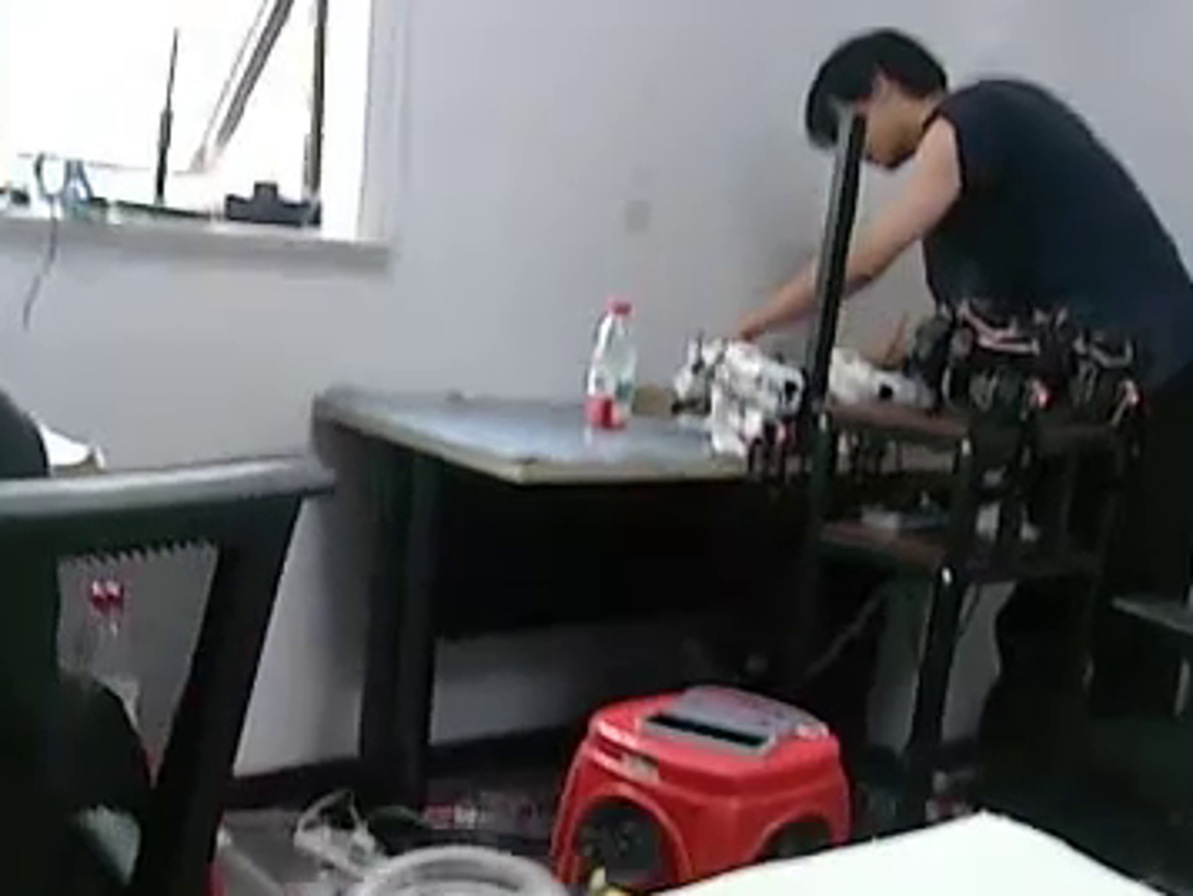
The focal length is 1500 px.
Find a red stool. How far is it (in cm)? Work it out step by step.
Pixel: (693, 784)
Edges: (561, 817), (836, 748)
Apparent size = √((836 - 561)² + (817 - 748)²) = 284 px
True size ≈ 31.7 cm
Depth = focal length × true size / apparent size = 1500 × 31.7 / 284 = 167.4 cm
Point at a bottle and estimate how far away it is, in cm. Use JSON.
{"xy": [613, 372], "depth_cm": 217.0}
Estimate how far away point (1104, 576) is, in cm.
202.5
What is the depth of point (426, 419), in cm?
210.2
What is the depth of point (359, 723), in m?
2.33
